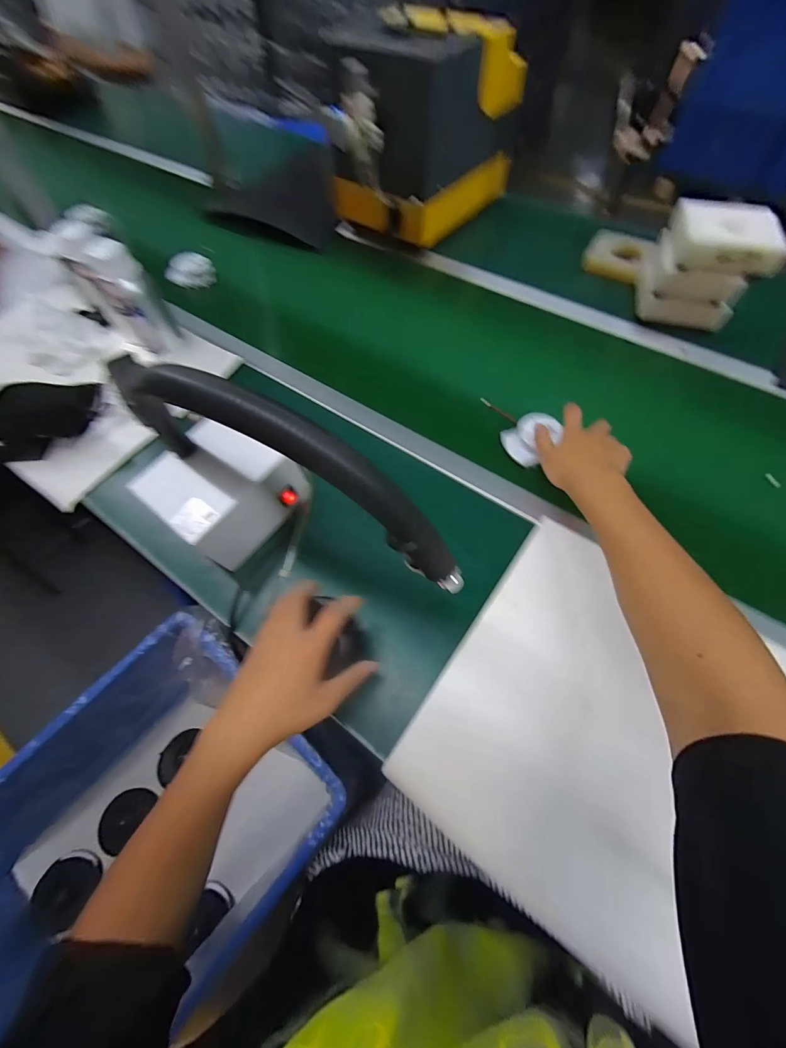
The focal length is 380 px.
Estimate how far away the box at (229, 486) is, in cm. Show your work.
Opposite edges: (164, 451), (262, 545)
Physical size ≈ 17.8 cm
Apparent size = √((262 - 164)² + (545 - 451)²) = 136 px
Distance = focal length · physical size / apparent size = 380 · 17.8 / 136 = 49.7 cm
